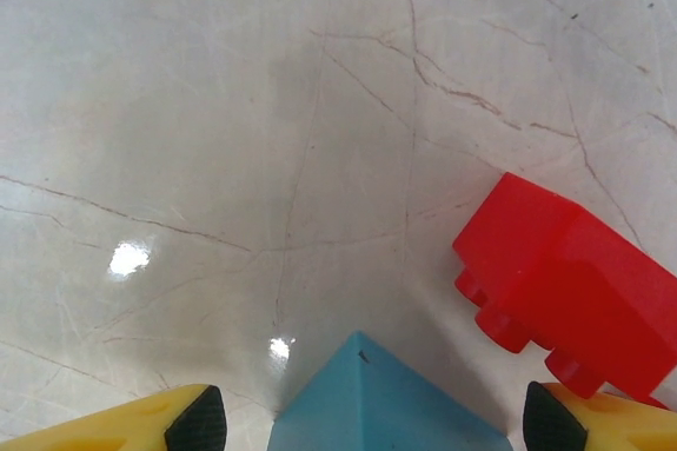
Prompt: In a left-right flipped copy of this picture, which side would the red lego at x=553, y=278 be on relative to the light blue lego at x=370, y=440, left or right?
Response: Left.

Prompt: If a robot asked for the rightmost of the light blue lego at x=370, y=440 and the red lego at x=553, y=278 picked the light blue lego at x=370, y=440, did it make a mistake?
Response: Yes.

